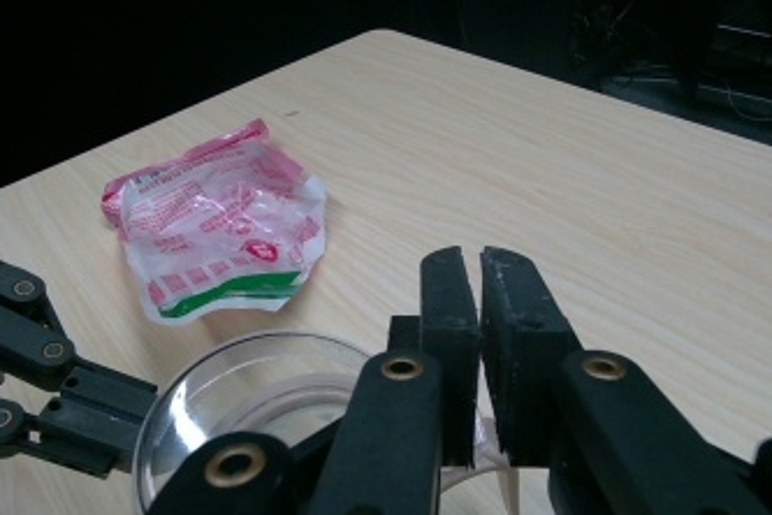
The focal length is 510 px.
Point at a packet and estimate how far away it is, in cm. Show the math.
Position in the image: (214, 212)
Endpoints: (132, 271), (322, 191)
Size in pixels = sqrt((322 - 132)^2 + (271 - 191)^2) = 206 px
True size: about 14.0 cm
Distance = focal length * true size / size in pixels = 510 * 14.0 / 206 = 34.7 cm
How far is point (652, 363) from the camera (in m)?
0.279
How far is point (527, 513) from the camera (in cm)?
22.7
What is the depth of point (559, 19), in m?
1.496
